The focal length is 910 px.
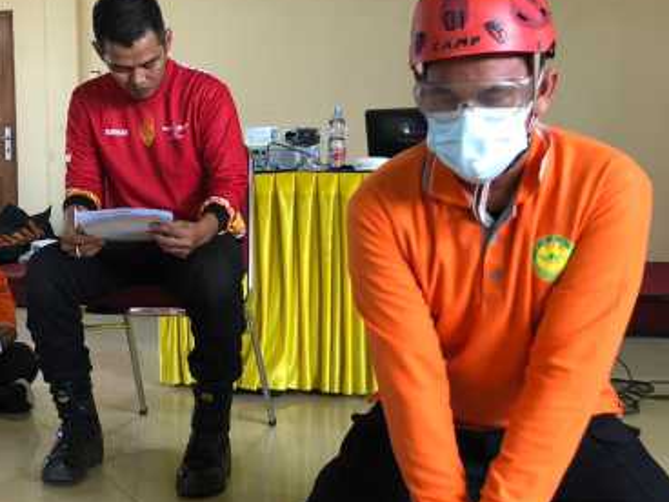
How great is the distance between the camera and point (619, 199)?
1.26 metres

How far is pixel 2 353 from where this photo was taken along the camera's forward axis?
2.74 m

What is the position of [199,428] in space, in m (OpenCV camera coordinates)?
(-0.32, 0.42, 2.14)

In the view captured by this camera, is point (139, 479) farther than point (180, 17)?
No

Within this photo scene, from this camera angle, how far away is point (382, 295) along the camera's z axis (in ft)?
4.29

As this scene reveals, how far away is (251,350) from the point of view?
300cm

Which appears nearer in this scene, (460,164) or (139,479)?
(460,164)

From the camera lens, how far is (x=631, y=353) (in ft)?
12.7

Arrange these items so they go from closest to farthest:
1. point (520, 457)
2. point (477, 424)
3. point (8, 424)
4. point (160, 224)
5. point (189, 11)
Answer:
1. point (520, 457)
2. point (477, 424)
3. point (160, 224)
4. point (8, 424)
5. point (189, 11)

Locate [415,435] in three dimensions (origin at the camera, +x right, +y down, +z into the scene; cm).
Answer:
(11, 25, 125)

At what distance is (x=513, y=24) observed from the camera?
47.3 inches

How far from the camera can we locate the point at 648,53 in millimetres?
5704

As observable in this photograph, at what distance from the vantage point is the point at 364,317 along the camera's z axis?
1.37 metres

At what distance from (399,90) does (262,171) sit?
3.35 m

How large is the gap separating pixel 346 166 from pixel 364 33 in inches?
131

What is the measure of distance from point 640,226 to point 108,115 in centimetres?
144

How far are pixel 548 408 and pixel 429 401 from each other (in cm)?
16

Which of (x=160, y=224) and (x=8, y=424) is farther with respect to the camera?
(x=8, y=424)

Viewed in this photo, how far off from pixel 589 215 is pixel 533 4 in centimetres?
29

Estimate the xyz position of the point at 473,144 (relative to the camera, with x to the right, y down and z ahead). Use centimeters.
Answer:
(18, -14, 123)

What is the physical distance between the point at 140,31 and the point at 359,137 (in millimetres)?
4148

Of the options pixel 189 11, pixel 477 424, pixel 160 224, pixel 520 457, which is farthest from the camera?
pixel 189 11

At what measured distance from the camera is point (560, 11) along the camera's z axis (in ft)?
19.0
